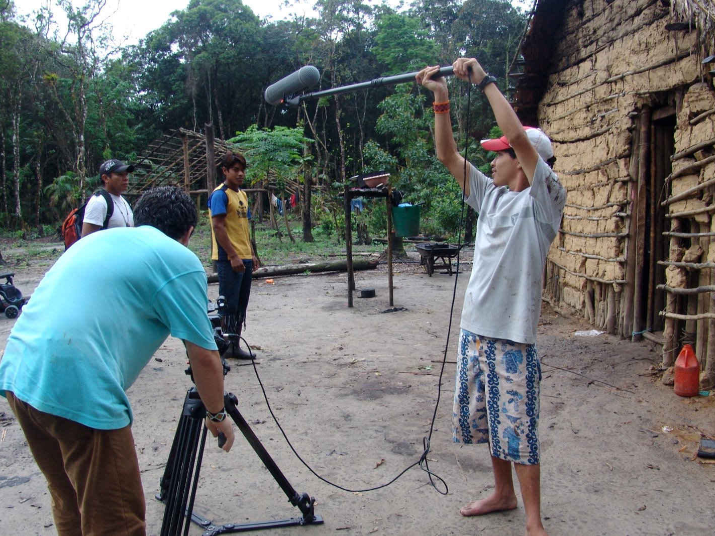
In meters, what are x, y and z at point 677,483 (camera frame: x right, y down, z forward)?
(1.74, 1.17, 3.15)

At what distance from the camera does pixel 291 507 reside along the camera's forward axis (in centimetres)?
299

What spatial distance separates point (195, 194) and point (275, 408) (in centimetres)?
1369

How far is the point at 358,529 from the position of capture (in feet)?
9.06

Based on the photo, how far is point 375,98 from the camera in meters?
30.0

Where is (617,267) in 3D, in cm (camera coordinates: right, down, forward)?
(264, -1, 591)

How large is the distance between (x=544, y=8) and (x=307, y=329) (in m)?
4.96

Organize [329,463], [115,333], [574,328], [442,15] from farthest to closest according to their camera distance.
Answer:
[442,15], [574,328], [329,463], [115,333]

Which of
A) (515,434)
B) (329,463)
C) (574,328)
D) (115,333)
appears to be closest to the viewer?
(115,333)

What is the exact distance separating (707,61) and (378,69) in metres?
26.7

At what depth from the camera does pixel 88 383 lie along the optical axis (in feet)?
5.73

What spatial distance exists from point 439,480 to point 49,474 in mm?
2000

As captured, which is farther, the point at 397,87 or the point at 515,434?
the point at 397,87

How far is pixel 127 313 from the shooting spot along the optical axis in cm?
184

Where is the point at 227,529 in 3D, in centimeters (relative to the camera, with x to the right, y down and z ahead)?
(-60, 121, 270)

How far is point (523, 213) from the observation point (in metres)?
2.53

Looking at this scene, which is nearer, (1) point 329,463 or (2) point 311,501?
(2) point 311,501

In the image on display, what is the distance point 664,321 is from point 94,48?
24.3 meters

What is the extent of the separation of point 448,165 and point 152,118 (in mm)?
32404

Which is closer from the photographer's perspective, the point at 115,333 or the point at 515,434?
the point at 115,333

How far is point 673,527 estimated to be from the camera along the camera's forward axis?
8.87ft

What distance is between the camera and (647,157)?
5.58m

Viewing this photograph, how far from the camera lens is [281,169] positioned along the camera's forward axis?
48.8ft
